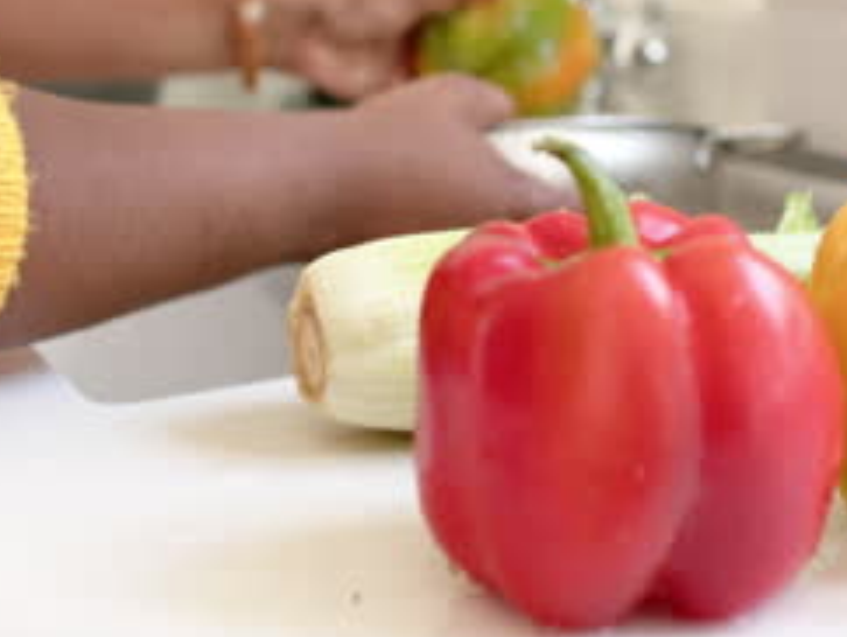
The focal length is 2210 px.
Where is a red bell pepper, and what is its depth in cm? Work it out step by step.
Location: (624, 411)
Opposite edges: (463, 243), (785, 582)
Apparent span = √((785 - 463)² + (582 - 243)²) = 468 px
Real span ≈ 9.9 cm
Depth = focal length · real span / apparent span = 2210 · 9.9 / 468 = 46.8 cm
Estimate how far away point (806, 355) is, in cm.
46.9
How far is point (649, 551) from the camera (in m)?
0.47
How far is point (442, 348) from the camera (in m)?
0.48
